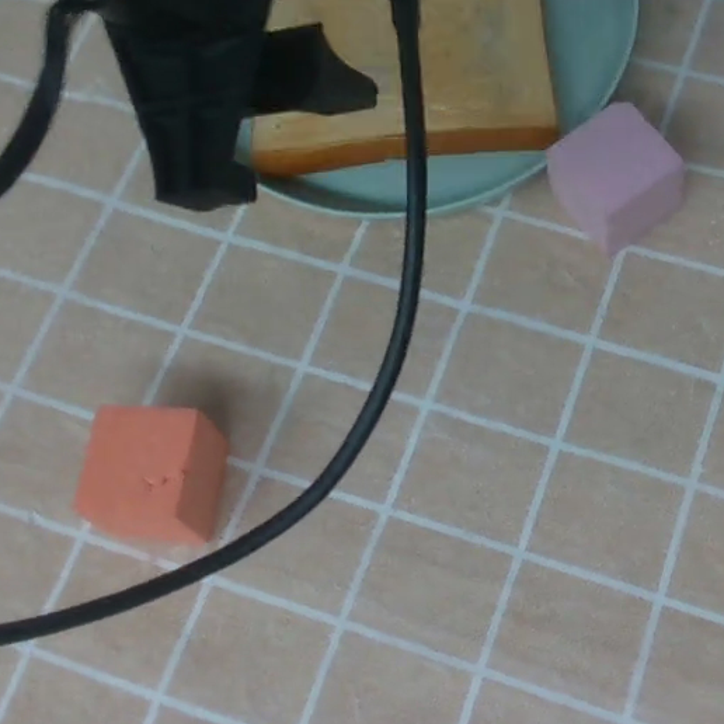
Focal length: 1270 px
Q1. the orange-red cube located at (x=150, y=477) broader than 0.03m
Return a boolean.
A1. true

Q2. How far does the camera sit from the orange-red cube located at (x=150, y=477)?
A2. 41.0cm

